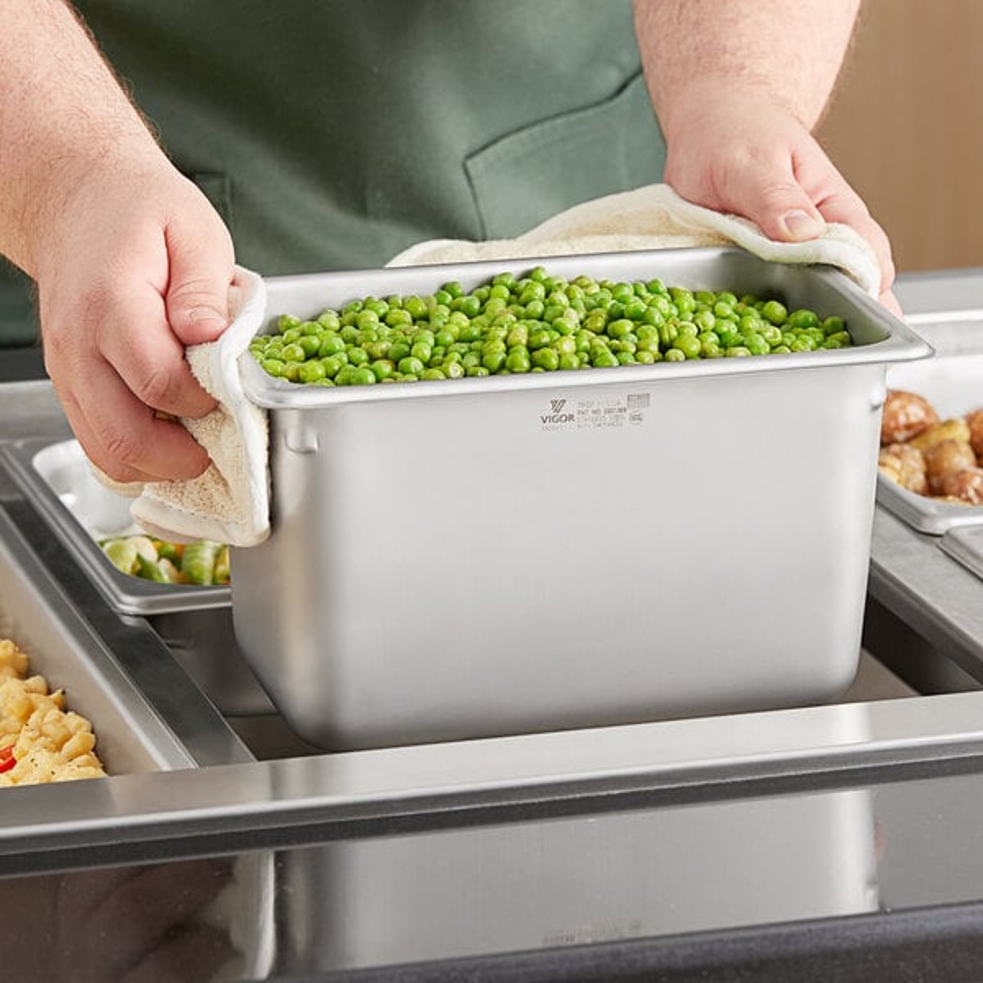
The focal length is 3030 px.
1. How much is the width of the steam table pan near (566, 523)?
Around 0.30 metres.
2. How big is the pile of peas near (534, 331) along its longest side?
Around 0.28 metres.
3. Give an estimate of the distance between the pile of peas near (534, 331) and the steam table pan near (566, 523).
Around 0.10 metres.
